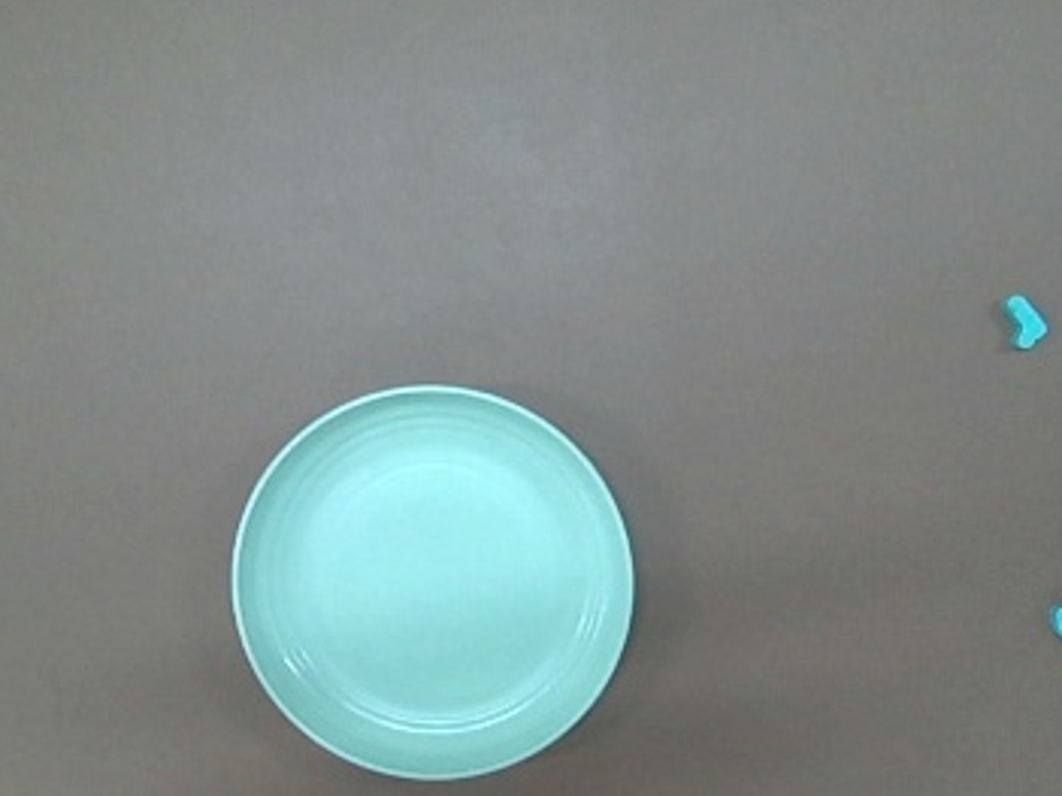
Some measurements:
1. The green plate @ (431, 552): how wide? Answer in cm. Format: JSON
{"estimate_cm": 19.7}
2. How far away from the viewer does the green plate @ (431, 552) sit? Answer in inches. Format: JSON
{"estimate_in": 23.4}
